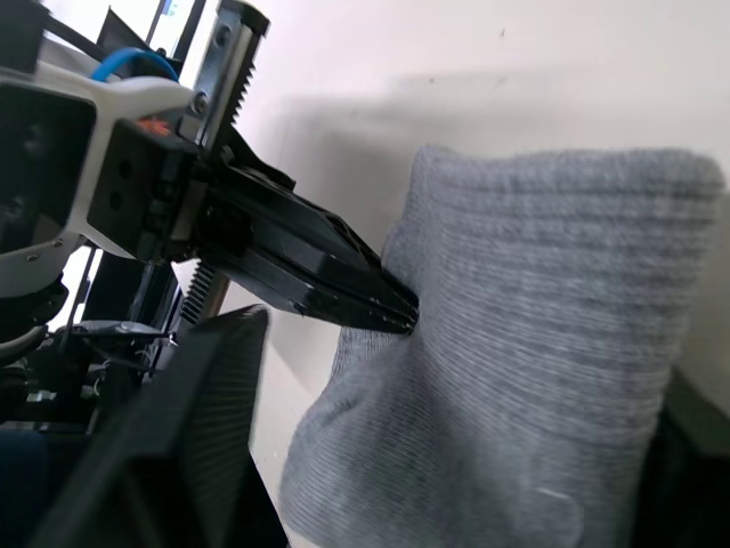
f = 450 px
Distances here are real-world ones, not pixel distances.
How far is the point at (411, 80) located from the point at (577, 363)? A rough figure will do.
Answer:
13 centimeters
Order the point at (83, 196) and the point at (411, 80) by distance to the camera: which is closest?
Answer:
The point at (83, 196)
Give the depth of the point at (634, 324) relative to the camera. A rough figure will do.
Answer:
7 centimeters
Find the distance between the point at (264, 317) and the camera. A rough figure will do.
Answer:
11 centimeters
